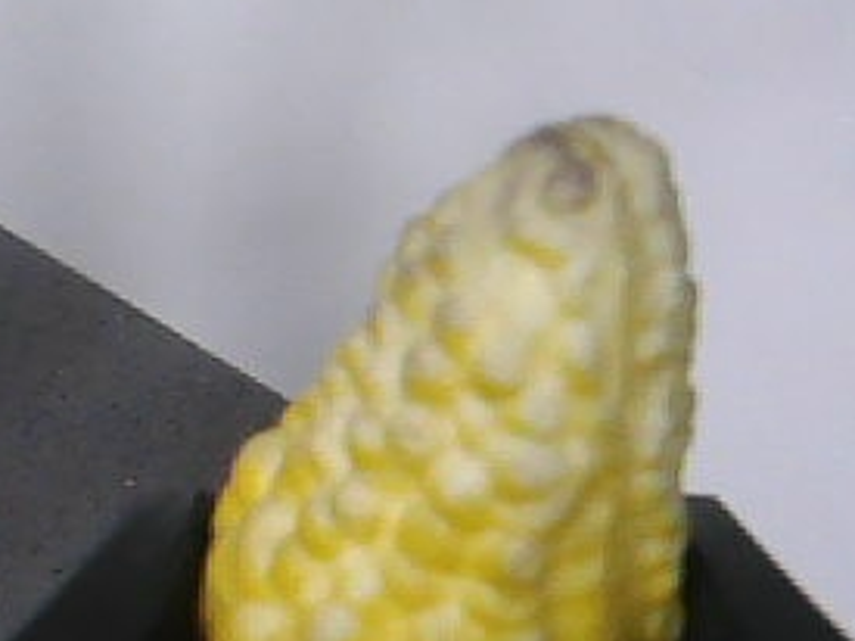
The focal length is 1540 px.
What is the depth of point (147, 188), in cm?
71.7
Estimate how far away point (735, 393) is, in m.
0.578
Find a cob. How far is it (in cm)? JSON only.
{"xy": [446, 611], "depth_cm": 9.5}
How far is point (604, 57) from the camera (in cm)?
55.1
